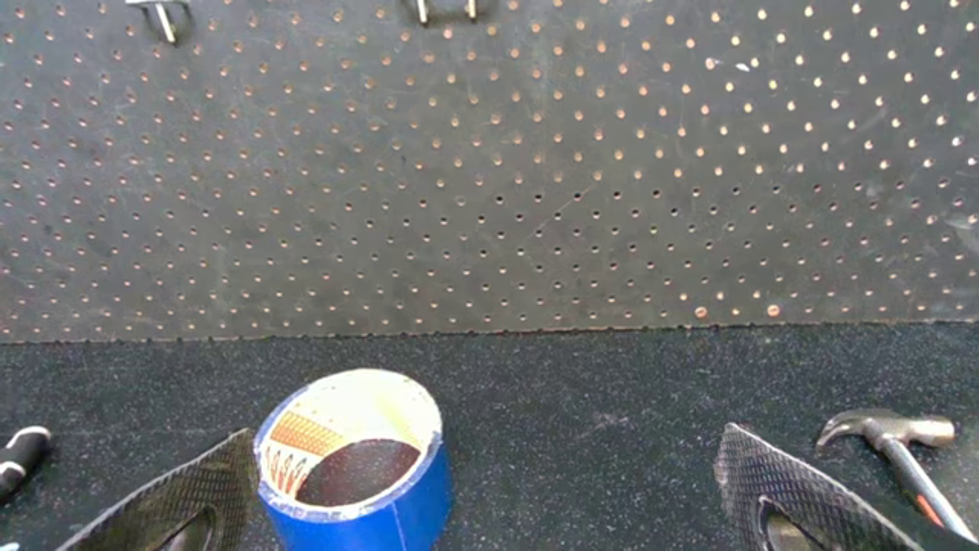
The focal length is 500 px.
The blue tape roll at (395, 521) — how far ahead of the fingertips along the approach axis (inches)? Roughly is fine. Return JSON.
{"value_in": 3}
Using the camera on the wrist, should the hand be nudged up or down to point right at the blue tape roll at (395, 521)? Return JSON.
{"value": "down"}
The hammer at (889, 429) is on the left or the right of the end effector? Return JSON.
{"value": "right"}
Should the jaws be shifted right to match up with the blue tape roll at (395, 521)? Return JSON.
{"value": false}
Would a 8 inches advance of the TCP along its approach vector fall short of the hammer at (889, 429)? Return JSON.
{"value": false}
